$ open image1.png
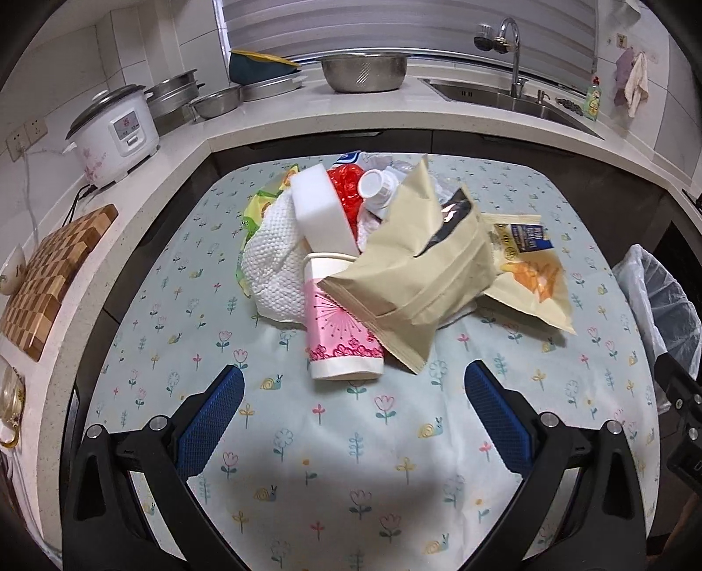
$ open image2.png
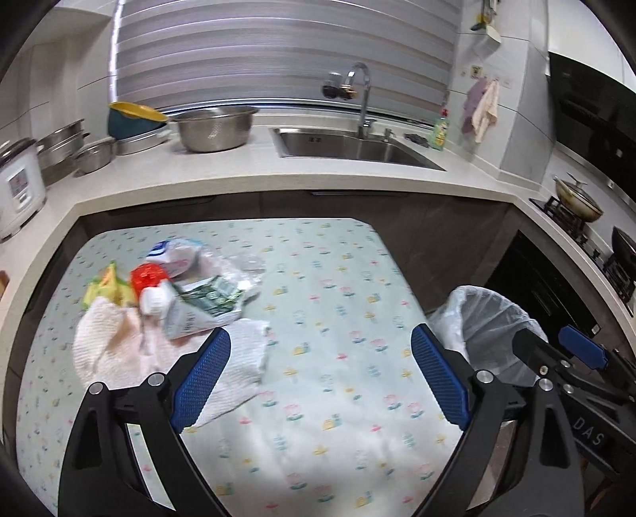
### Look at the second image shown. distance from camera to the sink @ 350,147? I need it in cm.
98.2cm

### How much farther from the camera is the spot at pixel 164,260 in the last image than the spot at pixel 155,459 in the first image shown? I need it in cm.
24.6cm

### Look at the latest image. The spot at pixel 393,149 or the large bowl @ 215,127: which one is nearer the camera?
the large bowl @ 215,127

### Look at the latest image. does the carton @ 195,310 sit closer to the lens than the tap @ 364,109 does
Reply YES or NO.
YES

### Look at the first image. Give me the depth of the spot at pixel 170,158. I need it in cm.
44.8cm

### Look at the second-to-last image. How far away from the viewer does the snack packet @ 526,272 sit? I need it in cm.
22.4cm

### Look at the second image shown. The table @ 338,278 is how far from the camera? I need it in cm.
37.8cm

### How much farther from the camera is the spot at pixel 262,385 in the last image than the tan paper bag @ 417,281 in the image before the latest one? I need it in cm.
7.2cm

